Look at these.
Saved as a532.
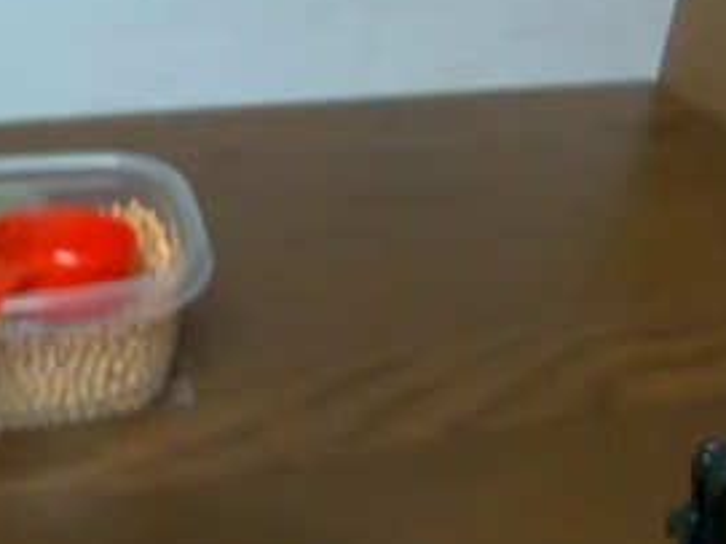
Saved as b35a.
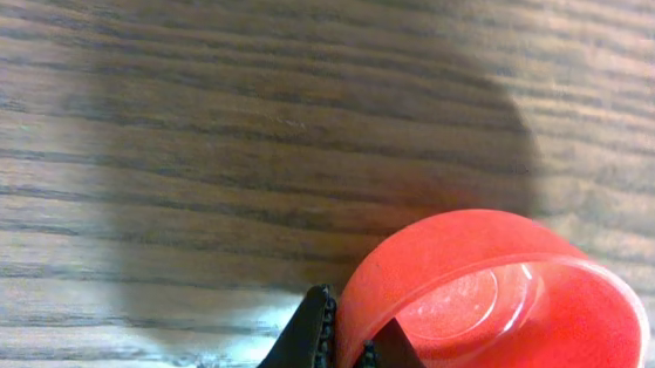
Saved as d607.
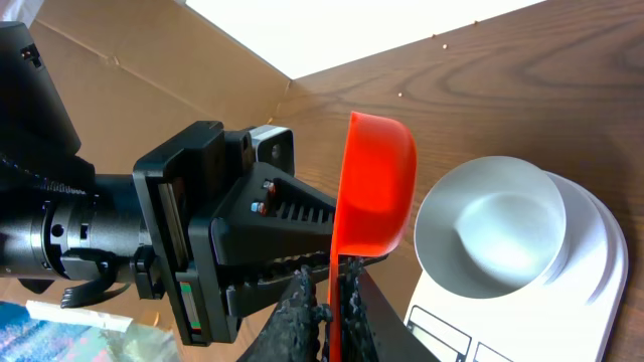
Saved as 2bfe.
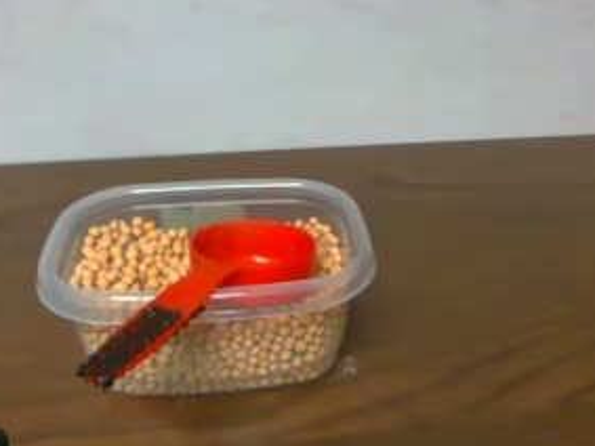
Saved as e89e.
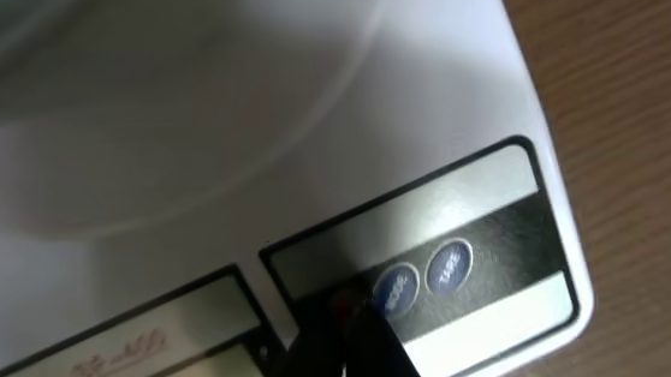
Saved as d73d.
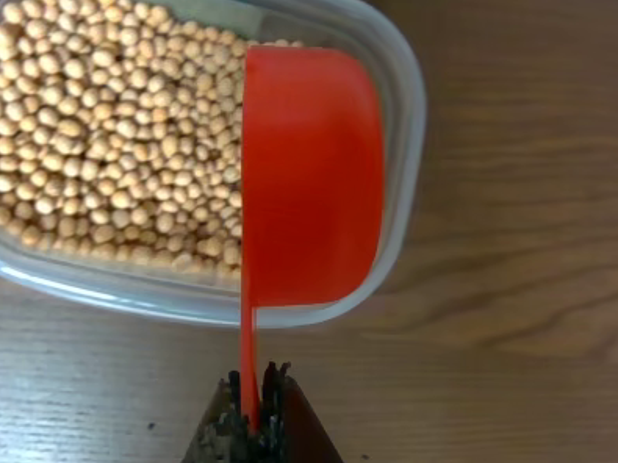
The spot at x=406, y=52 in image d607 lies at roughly 0.59 m from the camera.
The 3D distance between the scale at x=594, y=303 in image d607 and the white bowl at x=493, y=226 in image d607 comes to 0.09 m.
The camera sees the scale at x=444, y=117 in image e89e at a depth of 0.09 m.
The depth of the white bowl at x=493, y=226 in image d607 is 0.29 m.
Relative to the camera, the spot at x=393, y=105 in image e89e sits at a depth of 0.09 m.
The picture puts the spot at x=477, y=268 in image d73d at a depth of 0.28 m.
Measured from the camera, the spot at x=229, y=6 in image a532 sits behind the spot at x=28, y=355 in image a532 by 0.29 m.
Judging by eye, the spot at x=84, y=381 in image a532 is 0.32 m from the camera.
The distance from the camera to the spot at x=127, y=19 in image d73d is 0.17 m.
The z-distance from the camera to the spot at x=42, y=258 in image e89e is 0.09 m.
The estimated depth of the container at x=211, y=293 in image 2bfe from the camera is 0.29 m.
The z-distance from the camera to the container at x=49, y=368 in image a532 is 0.31 m.
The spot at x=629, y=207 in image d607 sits 0.26 m from the camera.
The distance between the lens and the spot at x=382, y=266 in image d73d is 0.19 m.
